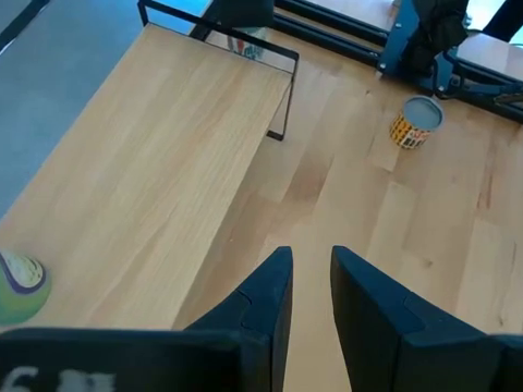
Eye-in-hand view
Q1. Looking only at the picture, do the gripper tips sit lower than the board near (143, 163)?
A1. Yes.

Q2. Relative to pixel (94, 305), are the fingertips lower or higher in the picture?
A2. In the picture, the fingertips appear higher than pixel (94, 305).

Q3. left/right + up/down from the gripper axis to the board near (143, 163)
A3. Move the gripper 5.9 in to the left and 1.4 in down.

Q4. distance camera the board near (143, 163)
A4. Close to 14.5 in.

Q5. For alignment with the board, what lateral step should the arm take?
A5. Estimate: 5.9 in to the left.

